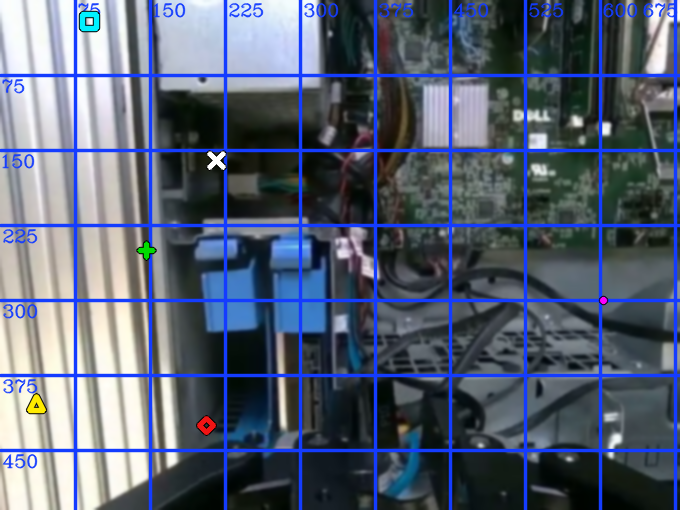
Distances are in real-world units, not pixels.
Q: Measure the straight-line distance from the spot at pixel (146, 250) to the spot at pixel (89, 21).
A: About 228 mm
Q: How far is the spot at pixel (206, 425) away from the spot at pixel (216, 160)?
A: About 142 mm
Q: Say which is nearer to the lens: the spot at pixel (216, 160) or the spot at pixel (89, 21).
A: The spot at pixel (216, 160)
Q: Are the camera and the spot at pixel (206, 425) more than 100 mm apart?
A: Yes
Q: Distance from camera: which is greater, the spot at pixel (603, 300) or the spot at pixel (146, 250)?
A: The spot at pixel (603, 300)
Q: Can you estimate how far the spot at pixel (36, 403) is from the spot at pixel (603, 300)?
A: About 429 mm
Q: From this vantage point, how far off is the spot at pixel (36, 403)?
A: About 363 mm
